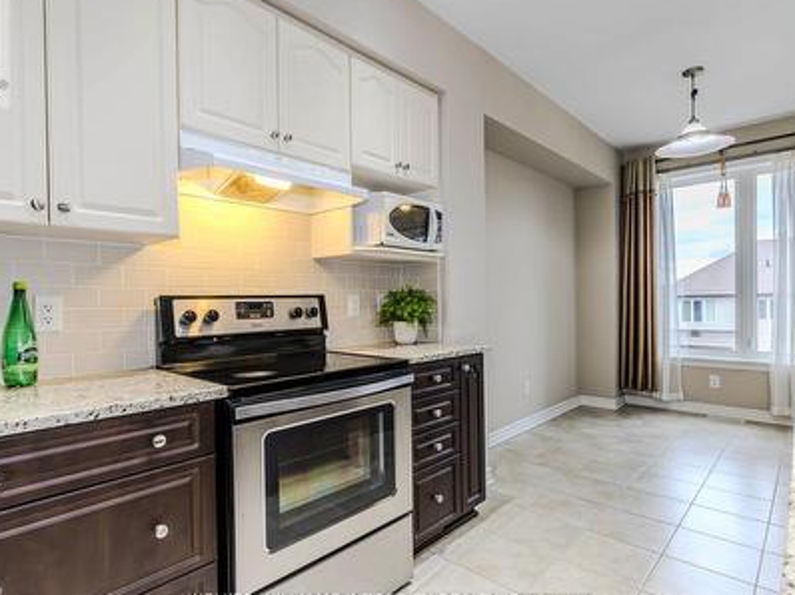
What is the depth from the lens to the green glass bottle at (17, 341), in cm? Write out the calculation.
Opposite edges: (19, 281), (19, 387)
True size parallel to the image plane ~ 32.5 cm
Size in the image = 387 - 281 = 106 px
Focal length ~ 480 px
Depth = focal length * true size / size in the image = 480 * 32.5 / 106 = 147.2 cm
